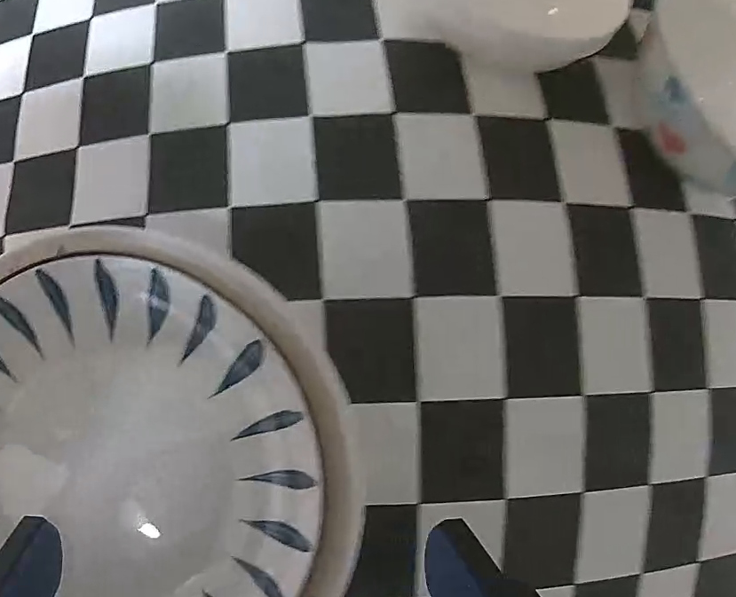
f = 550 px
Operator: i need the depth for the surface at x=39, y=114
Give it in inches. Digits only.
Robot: 9.2
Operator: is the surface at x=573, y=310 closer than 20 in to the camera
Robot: yes
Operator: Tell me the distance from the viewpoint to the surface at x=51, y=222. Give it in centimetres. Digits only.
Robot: 22.5
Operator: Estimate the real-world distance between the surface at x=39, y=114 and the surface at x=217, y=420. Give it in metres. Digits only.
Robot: 0.186
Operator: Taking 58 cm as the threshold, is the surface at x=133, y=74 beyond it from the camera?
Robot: no
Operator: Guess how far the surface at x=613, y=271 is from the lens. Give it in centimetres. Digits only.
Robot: 23.6
